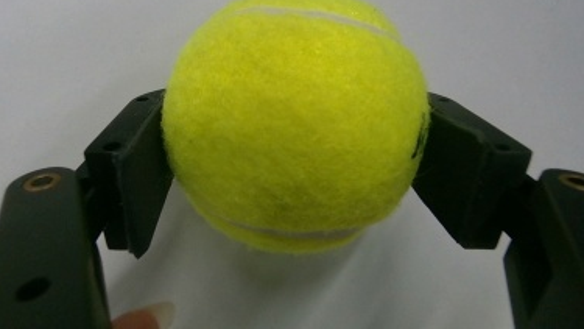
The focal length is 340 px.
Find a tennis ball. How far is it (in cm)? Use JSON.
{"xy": [296, 105], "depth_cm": 6.9}
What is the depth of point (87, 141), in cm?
11.7
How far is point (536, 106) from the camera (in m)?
0.153
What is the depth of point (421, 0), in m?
0.168
